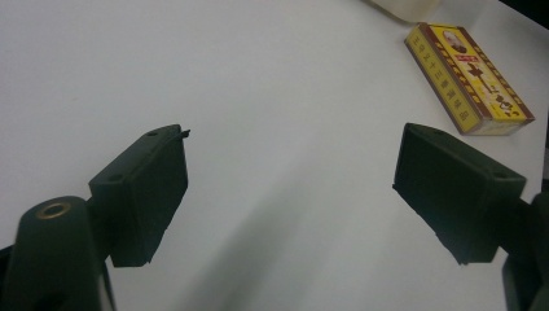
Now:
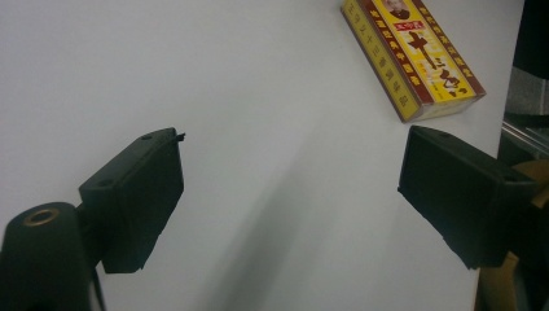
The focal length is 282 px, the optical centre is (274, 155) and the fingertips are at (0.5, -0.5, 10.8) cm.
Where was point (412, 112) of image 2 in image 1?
[472, 125]
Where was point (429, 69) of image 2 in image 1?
[486, 93]
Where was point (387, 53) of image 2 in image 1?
[451, 76]
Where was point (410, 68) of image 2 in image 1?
[471, 89]
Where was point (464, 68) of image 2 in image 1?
[514, 96]
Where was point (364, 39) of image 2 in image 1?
[427, 65]
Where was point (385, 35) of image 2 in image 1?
[448, 62]
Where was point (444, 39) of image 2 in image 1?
[496, 73]
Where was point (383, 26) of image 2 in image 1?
[446, 55]
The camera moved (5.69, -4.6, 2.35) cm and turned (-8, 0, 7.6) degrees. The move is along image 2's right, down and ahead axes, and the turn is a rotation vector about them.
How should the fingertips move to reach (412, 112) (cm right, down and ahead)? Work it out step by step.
In image 1: (472, 125)
Lens distortion: small
With the camera's turn undone = (472, 125) rotated by (8, 0, -7.6) degrees = (470, 57)
Disparity in x = 470 - 412 = 58 px
Pixels from centre = 470 - 274 = 196 px
Depth = (focal length × move right - pixels from centre × move ahead) / disparity = (282 × 5.69 - 196 × 2.35) / 58 = (1604.58 - 460.6) / 58 = 1143.98 / 58 = 19.7 cm
Right of the camera = (x - centre x) × depth / focal length = (412 - 274) × 19.7 / 282 = 9.6 cm
Down from the camera = (y - centre y) × depth / focal length = (112 - 155) × 19.7 / 282 = -3.0 cm
From the fingertips = (right, down, depth) - fingertips = (9.6, -3.0, 19.7) - (0.5, -0.5, 10.8) = (9.1, -2.5, 8.9) cm
Would closing now pinch that exact spot? no
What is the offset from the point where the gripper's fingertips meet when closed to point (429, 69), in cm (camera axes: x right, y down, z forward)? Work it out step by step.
In image 1: (486, 93)
Lens distortion: small
With the camera's turn undone = (486, 93) rotated by (8, 0, -7.6) degrees = (483, 21)
Disparity in x = 483 - 429 = 54 px
Pixels from centre = 483 - 274 = 209 px
Depth = (focal length × move right - pixels from centre × move ahead) / disparity = (282 × 5.69 - 209 × 2.35) / 54 = (1604.58 - 491.15) / 54 = 1113.43 / 54 = 20.6 cm
Right of the camera = (x - centre x) × depth / focal length = (429 - 274) × 20.6 / 282 = 11.3 cm
Down from the camera = (y - centre y) × depth / focal length = (69 - 155) × 20.6 / 282 = -6.3 cm
From the fingertips = (right, down, depth) - fingertips = (11.3, -6.3, 20.6) - (0.5, -0.5, 10.8) = (10.8, -5.8, 9.8) cm
Would closing now pinch that exact spot? no
